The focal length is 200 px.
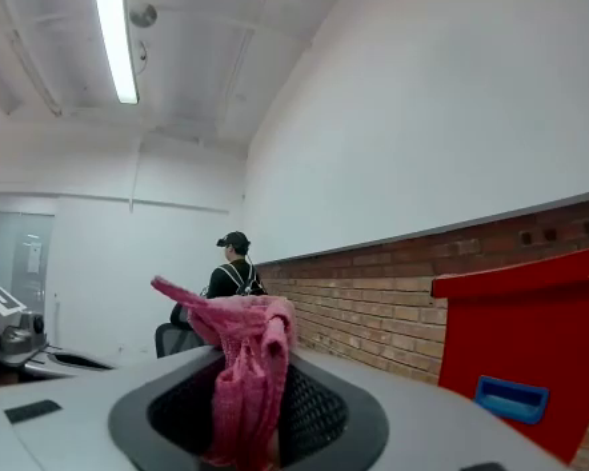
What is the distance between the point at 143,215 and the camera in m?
2.00

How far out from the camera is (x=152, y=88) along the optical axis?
1690mm

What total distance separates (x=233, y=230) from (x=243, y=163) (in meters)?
1.09

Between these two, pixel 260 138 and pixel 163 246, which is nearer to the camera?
pixel 163 246

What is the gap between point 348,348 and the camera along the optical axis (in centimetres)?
99.2

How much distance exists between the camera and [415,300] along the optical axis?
2.460ft

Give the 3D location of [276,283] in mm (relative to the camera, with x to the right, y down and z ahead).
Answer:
(-165, 460, 1889)

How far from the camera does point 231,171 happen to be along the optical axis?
9.176 ft

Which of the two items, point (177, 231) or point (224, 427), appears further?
point (177, 231)

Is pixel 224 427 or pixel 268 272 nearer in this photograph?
pixel 224 427

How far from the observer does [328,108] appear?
1.16m

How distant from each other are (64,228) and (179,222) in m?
1.46

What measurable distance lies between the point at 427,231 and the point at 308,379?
718 millimetres

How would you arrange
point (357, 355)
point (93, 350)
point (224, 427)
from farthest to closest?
point (93, 350)
point (357, 355)
point (224, 427)

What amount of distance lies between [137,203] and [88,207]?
630 millimetres

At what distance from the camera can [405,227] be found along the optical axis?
2.288 ft

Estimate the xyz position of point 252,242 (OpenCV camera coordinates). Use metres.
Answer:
(-0.472, 0.076, 2.243)

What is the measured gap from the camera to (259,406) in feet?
0.24

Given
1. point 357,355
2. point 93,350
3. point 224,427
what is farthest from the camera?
point 93,350

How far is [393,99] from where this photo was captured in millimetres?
738

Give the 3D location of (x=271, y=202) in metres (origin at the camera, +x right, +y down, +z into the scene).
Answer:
(-0.211, -0.310, 1.851)

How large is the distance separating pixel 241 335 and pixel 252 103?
2708mm

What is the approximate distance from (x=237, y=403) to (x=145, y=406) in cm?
4.4
